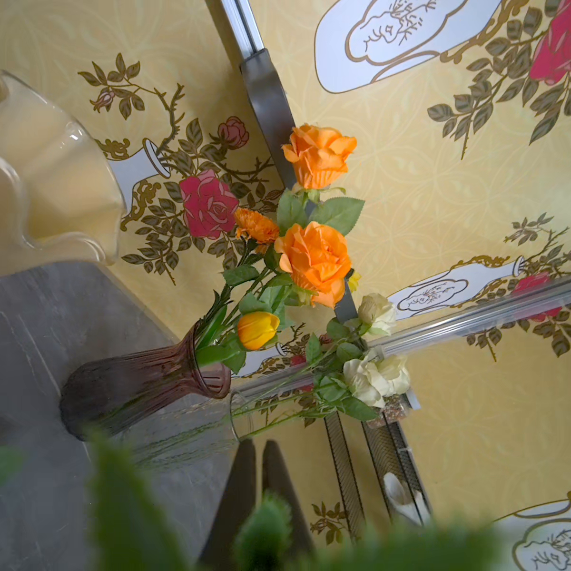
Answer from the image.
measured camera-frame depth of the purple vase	16.5 in
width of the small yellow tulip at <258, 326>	1.6 in
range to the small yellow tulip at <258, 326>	12.5 in
